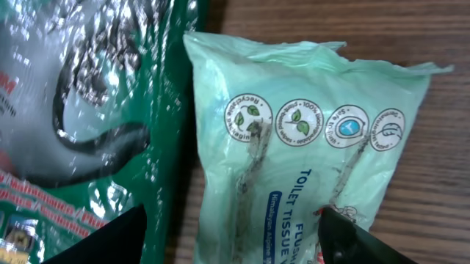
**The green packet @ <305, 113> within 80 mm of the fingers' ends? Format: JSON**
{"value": true}

